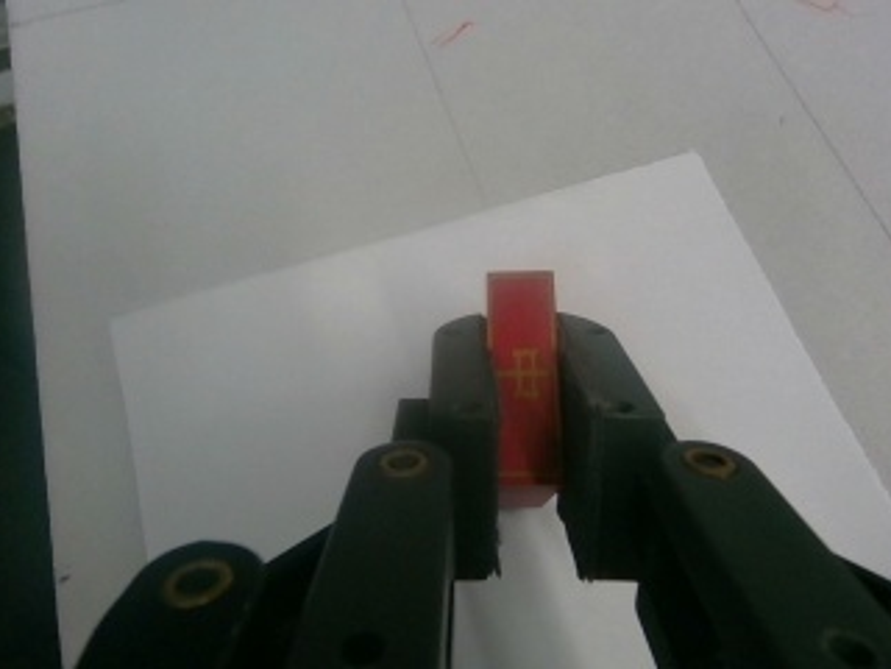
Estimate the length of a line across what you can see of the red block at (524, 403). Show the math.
Real size ~ 3.8 cm
Endpoints: (519, 274), (529, 506)
Size in pixels = sqrt((529 - 519)**2 + (506 - 274)**2) = 232 px
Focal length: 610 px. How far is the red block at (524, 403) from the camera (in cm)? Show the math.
Distance from the camera = focal length * real size / size in pixels = 610 * 3.8 / 232 = 10.0 cm
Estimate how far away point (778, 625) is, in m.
0.048
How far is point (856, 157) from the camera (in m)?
0.155
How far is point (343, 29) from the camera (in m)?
0.167
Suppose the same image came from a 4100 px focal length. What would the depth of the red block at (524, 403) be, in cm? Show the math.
Distance from the camera = focal length * real size / size in pixels = 4100 * 3.8 / 232 = 67.2 cm
